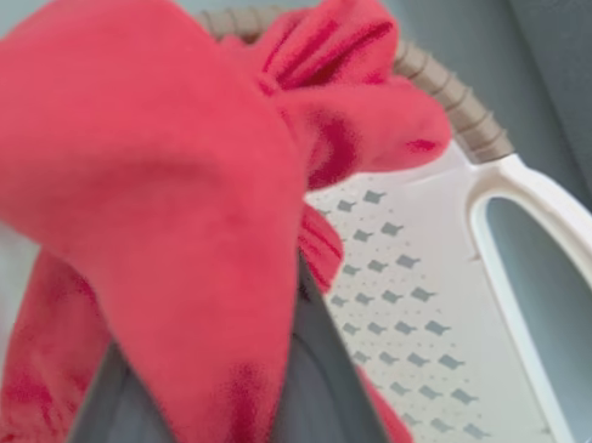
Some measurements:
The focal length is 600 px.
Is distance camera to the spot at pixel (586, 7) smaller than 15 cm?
no
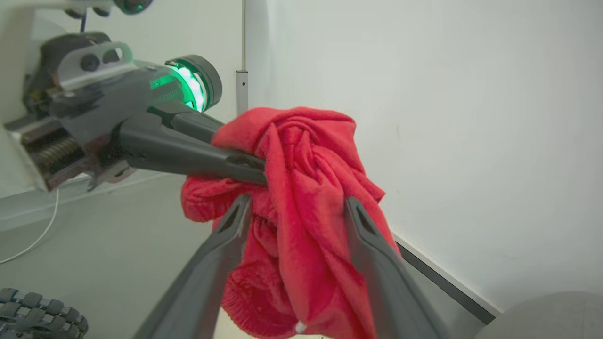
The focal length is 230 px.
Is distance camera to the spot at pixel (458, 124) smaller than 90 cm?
yes
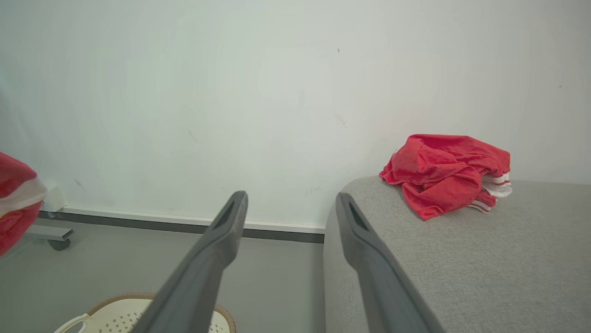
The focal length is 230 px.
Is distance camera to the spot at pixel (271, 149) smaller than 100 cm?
yes
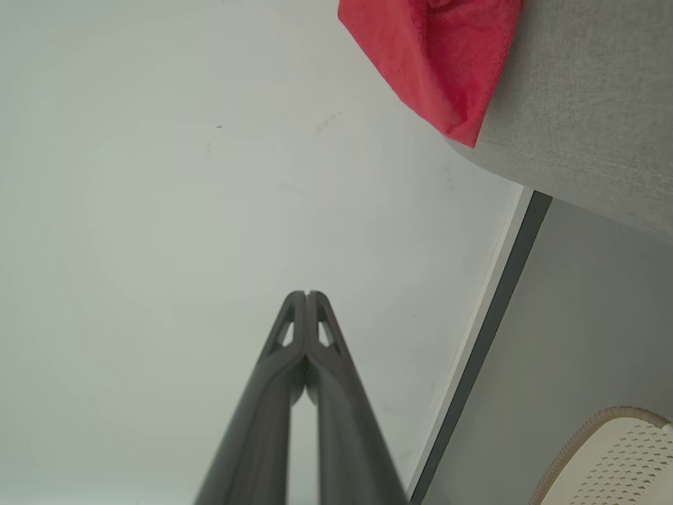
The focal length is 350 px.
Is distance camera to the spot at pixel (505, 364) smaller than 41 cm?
no
